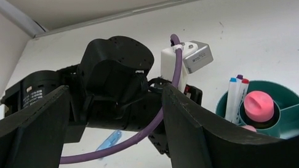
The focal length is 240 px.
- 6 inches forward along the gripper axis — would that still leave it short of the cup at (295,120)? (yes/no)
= No.
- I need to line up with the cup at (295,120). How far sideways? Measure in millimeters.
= 321 to the right
